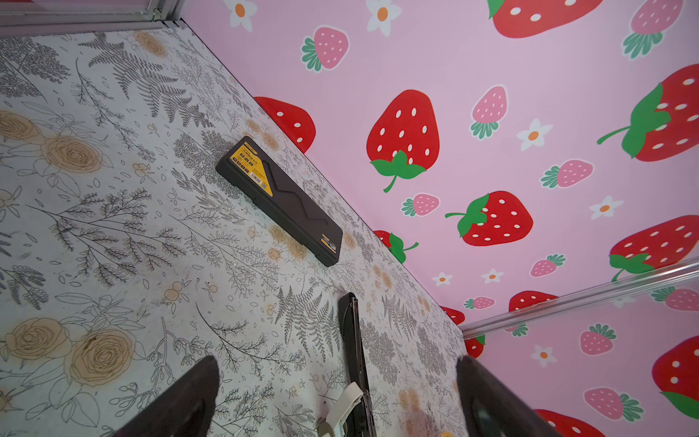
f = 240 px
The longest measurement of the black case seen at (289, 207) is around 10in.
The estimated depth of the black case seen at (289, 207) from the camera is 16in.
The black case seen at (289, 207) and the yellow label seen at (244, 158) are 4in apart.
